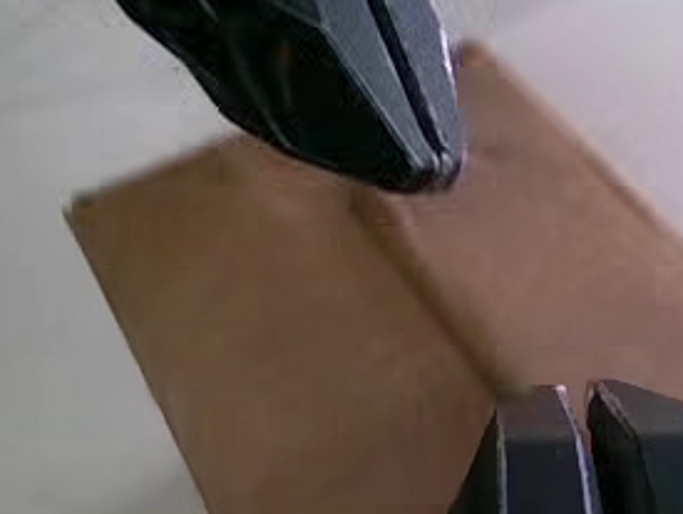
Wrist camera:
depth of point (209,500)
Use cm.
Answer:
I'd say 12.0 centimetres.
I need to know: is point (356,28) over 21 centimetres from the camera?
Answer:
nope
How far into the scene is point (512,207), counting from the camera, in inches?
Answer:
About 5.3 inches.
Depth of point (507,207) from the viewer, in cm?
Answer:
Point (507,207) sits about 13.4 centimetres away.
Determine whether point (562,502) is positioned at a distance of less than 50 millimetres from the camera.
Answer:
nope
